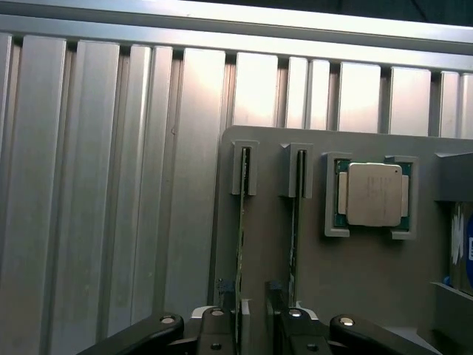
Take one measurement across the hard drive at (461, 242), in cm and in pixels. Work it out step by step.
Real size ≈ 6.0 cm
Endpoints: (461, 202), (461, 290)
Size in the image = 290 - 202 = 88 px
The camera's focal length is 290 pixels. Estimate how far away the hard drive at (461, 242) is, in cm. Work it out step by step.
Depth = focal length * real size / size in the image = 290 * 6.0 / 88 = 19.8 cm
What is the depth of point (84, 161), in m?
0.213
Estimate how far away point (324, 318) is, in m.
0.206
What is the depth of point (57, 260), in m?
0.210
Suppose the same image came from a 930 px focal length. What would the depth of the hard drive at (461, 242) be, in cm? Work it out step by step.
Depth = focal length * real size / size in the image = 930 * 6.0 / 88 = 63.4 cm
